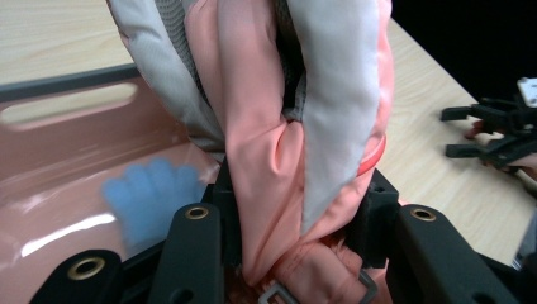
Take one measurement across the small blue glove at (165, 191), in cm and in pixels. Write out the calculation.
Physical span ≈ 7.6 cm
Edges: (117, 218), (197, 175)
Span in the image = √((197 - 117)² + (218 - 175)²) = 91 px
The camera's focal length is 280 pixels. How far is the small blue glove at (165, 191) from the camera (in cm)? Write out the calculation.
Distance from the camera = focal length × physical span / span in the image = 280 × 7.6 / 91 = 23.4 cm
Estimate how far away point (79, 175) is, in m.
0.230
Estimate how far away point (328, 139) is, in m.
0.069
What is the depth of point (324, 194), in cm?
7.2
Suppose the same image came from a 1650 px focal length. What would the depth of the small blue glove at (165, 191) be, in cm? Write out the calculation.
Distance from the camera = focal length × physical span / span in the image = 1650 × 7.6 / 91 = 137.8 cm
